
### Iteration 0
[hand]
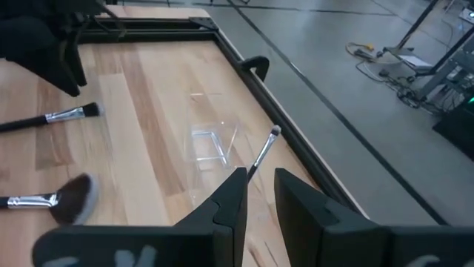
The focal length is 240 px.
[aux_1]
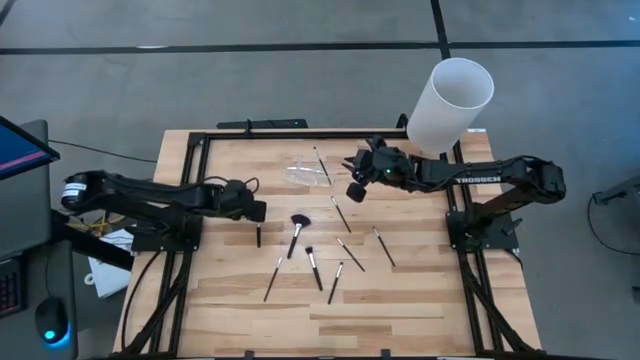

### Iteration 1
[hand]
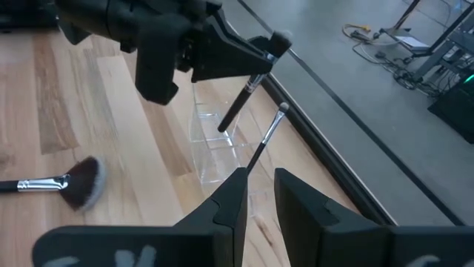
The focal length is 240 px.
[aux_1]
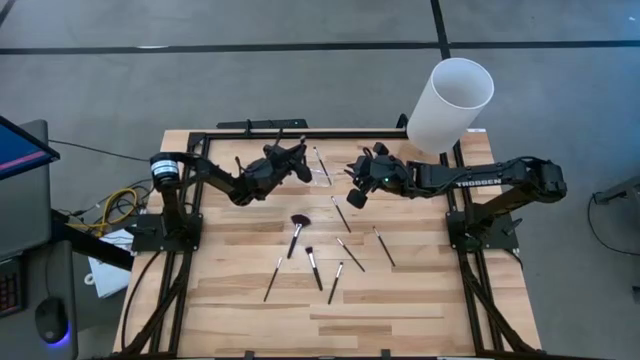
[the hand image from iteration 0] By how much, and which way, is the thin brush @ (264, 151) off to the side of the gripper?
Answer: Right: 1.9 centimeters
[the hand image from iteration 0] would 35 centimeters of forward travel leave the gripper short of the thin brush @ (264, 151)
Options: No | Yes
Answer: No
